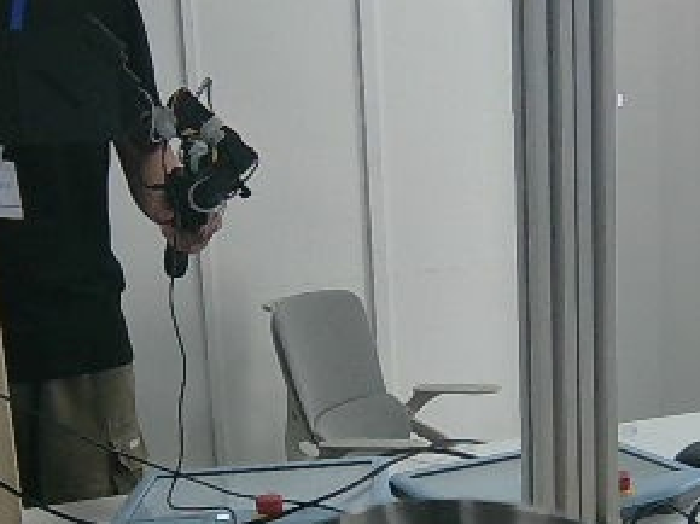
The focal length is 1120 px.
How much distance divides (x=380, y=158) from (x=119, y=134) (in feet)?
4.968

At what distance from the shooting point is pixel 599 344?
0.730 meters

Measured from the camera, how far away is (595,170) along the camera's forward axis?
2.386 feet

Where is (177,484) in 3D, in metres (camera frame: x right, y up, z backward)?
(-0.201, -0.257, -1.287)

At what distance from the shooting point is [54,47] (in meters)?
1.230

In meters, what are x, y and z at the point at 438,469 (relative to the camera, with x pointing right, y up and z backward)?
(0.101, -0.238, -1.270)

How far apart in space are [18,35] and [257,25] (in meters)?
1.453

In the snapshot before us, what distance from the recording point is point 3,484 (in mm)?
1165

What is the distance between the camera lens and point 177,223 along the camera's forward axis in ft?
4.740

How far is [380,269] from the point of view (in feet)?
9.031

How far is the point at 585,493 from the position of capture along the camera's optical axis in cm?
73.7

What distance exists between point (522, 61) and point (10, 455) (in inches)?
30.77

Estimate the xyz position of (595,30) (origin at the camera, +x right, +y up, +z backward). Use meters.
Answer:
(0.154, 0.145, -0.725)

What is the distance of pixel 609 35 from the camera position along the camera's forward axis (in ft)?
2.389

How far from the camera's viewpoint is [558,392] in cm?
72.7
